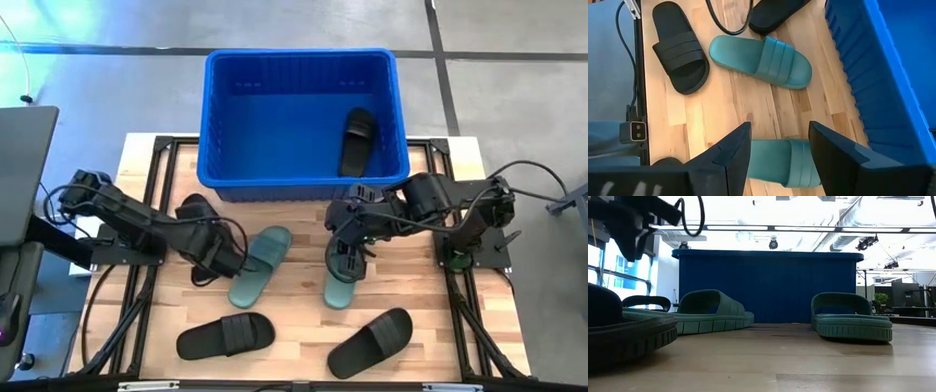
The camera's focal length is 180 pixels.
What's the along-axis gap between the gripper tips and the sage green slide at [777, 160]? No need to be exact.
About 22 cm.
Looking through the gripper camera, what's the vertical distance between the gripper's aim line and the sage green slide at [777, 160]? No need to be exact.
Down 21 cm.
